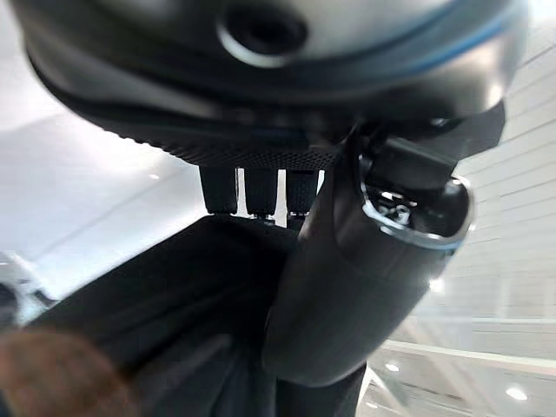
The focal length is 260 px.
1. Next, the distance between the surface at (94, 366) and the surface at (441, 49).
[1] 11.9 cm [2] 6.1 cm [3] 16.8 cm [4] 8.5 cm
1
2. Compute the depth of the surface at (137, 330) in camera coordinates.
[1] 15.5 cm [2] 27.2 cm [3] 8.8 cm [4] 47.8 cm
3
3. 2.7 cm: is the surface at (441, 49) farther than that from the camera?
[1] Yes [2] No
1
4. how far is the surface at (294, 25) from the surface at (338, 354) in real life
[1] 8.5 cm [2] 5.9 cm [3] 12.3 cm
1
5. What's the range from the camera to the surface at (354, 257)?
[1] 6.6 cm [2] 4.1 cm [3] 10.5 cm [4] 16.7 cm
1
6. What's the camera depth reading for the surface at (94, 366)?
[1] 8.0 cm [2] 30.6 cm [3] 4.1 cm [4] 15.7 cm
1
